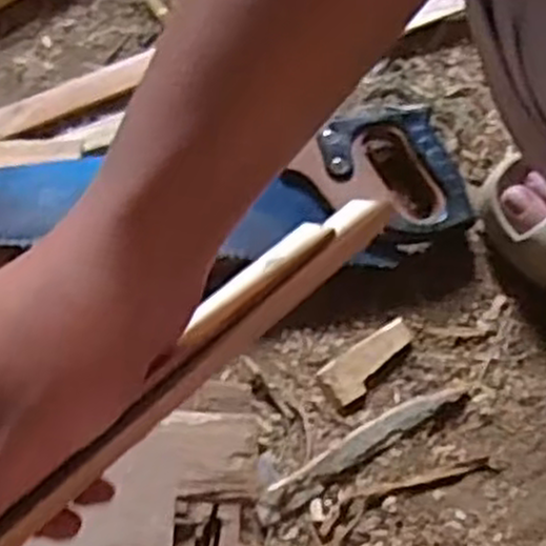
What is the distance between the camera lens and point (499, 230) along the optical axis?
0.677 m

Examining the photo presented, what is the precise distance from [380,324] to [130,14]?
1.200ft

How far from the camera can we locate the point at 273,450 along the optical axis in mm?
649

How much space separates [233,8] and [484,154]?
501mm

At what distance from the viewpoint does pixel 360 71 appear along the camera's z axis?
0.293 m

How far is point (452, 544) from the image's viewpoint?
0.635 m

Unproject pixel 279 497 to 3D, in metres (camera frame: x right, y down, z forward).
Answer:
(0.005, 0.169, 0.635)

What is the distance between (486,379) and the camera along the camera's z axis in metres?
0.666

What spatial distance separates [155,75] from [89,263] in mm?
64

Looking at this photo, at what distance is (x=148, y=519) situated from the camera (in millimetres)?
485

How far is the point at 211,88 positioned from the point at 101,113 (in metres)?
0.483

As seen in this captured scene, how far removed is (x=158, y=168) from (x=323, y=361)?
425mm

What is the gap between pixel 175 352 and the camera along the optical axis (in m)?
0.315

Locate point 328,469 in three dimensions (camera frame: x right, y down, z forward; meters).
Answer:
(0.043, 0.151, 0.642)

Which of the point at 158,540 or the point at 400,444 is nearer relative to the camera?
the point at 158,540

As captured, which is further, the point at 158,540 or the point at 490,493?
the point at 490,493

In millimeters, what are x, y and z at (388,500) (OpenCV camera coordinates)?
(88, 173, 639)

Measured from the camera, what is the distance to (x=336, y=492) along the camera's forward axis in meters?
0.638

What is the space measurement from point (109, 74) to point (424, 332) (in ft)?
1.159

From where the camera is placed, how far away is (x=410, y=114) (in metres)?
0.699
